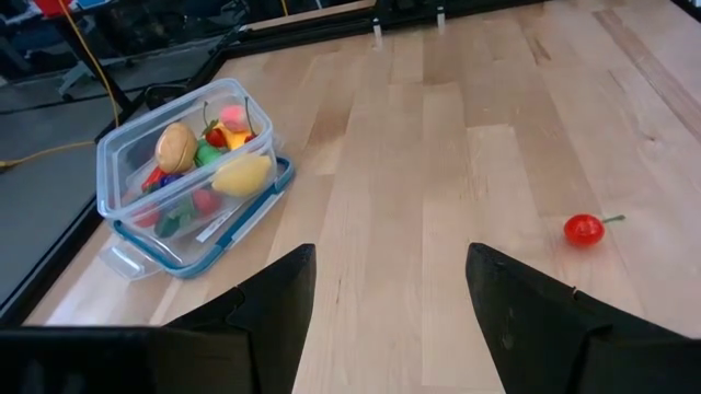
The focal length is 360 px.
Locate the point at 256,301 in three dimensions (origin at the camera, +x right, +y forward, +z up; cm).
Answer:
(-2.0, 7.2, -2.1)

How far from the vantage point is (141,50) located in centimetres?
333.0

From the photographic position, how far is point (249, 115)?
375 millimetres

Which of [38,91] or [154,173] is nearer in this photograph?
[154,173]

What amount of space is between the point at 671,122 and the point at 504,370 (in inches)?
14.43

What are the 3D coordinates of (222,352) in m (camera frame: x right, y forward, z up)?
(-0.022, 0.058, -0.025)

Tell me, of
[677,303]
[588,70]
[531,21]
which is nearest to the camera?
[677,303]

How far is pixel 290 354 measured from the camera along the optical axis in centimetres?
8.7

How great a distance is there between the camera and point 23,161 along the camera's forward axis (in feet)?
8.389

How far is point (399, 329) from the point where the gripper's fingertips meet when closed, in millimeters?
157

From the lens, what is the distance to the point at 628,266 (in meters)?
0.242

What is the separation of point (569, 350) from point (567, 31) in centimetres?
54.4

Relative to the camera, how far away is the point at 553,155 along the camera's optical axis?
1.075ft

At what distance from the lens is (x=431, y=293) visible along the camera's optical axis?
0.856 feet

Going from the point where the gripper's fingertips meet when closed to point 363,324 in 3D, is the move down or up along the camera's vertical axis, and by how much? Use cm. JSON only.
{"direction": "down", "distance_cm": 7.1}

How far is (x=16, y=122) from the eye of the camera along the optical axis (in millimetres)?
3133

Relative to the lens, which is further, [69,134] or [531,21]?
[69,134]

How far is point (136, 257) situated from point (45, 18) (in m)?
2.423

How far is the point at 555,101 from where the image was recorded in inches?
14.98

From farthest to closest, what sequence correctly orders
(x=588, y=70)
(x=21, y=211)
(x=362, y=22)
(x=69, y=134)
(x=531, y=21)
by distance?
(x=69, y=134) > (x=21, y=211) > (x=362, y=22) > (x=531, y=21) > (x=588, y=70)

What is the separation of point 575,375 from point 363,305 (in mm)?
212

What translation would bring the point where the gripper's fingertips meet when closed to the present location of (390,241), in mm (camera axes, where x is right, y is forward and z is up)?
(21, 192, -16)

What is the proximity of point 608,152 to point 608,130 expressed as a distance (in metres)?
0.033

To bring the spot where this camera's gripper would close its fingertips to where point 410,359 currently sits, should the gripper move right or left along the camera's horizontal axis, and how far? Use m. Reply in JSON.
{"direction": "right", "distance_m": 0.027}

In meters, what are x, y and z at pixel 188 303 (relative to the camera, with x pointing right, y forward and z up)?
(-0.142, 0.303, -0.089)

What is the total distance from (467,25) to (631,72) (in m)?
0.248

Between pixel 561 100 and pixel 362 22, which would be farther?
pixel 362 22
